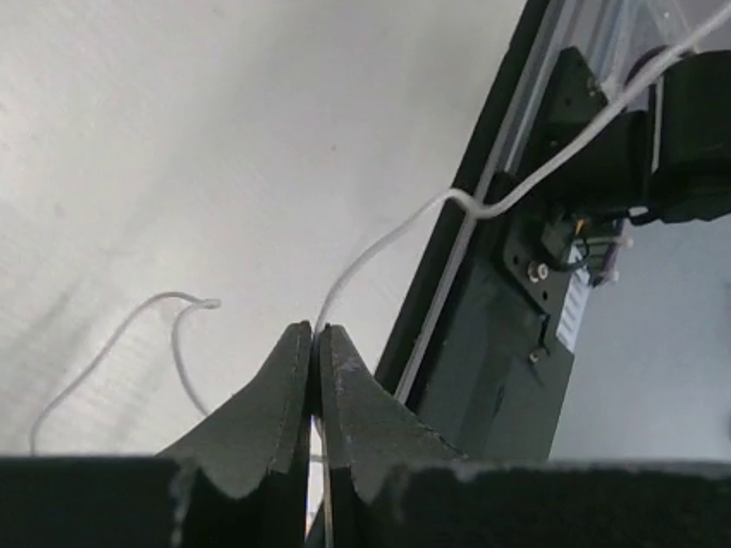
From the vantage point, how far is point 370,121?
1.164 ft

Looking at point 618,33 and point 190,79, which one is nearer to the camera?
point 190,79

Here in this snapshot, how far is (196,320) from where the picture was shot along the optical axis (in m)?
0.273

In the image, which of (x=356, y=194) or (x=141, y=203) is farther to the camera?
(x=356, y=194)

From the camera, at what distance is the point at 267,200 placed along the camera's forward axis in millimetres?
303

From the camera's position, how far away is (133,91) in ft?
0.841

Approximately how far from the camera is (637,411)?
1.846 feet

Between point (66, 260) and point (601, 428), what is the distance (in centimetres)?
41.7

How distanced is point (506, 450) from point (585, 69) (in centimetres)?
29.0

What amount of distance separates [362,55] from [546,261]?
19.0cm

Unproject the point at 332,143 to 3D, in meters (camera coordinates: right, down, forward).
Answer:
(-0.017, -0.065, 0.334)

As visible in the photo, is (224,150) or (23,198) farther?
(224,150)

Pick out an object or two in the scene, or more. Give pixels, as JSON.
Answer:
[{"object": "cable", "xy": [525, 182]}]

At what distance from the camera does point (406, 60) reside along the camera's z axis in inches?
14.92

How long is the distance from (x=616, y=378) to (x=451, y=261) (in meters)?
0.217

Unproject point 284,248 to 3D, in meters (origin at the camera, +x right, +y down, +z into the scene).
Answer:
(-0.037, -0.012, 0.308)

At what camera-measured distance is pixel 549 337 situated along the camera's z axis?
0.460 m

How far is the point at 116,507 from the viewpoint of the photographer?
32 millimetres
